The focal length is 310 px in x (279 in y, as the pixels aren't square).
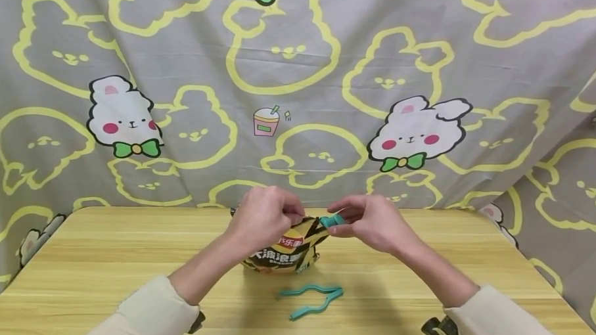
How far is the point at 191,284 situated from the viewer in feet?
1.01

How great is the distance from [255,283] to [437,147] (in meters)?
0.50

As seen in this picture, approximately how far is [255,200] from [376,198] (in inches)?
6.67

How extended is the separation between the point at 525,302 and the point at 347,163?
0.42m

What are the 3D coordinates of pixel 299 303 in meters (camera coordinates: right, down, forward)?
(0.002, 0.260, 0.521)

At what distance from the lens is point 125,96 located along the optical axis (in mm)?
571

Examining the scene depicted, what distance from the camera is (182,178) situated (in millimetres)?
677

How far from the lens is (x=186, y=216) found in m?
0.70

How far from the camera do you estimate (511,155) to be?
0.65m

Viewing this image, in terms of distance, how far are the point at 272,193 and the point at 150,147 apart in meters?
0.38

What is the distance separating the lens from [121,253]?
0.58 metres

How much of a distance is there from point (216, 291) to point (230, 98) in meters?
0.41

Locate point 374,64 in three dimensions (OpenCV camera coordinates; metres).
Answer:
(0.140, -0.212, 0.589)

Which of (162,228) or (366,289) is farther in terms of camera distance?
(162,228)

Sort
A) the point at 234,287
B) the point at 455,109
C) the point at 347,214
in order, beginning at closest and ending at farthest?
the point at 347,214
the point at 234,287
the point at 455,109

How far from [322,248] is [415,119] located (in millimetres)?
356

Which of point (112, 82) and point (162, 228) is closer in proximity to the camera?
point (112, 82)

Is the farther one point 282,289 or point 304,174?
point 304,174

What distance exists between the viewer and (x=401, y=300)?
1.765 feet

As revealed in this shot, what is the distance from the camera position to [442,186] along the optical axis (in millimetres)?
738

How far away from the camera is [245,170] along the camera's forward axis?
2.314 feet

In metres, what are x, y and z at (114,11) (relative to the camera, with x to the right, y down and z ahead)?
(-0.281, -0.265, 0.455)

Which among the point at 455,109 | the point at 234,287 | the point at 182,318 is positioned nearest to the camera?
the point at 182,318
